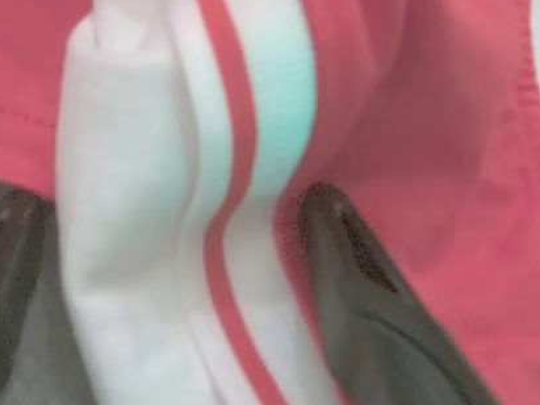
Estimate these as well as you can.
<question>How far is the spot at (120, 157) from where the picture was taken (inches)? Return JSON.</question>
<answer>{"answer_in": 3}</answer>
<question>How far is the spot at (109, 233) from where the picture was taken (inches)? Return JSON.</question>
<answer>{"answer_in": 3}</answer>
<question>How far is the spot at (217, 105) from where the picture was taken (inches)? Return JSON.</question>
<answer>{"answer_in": 3}</answer>
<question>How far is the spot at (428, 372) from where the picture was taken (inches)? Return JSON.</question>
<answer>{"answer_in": 3}</answer>
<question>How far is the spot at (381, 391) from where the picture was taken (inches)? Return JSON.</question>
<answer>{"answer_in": 3}</answer>
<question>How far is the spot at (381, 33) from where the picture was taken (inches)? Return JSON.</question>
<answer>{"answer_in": 4}</answer>
